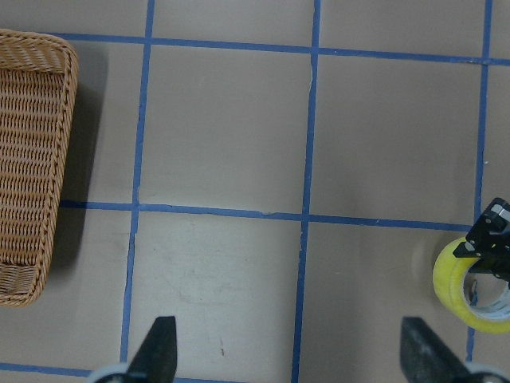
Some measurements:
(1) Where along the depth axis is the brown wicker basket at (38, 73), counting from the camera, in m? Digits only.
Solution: 0.529
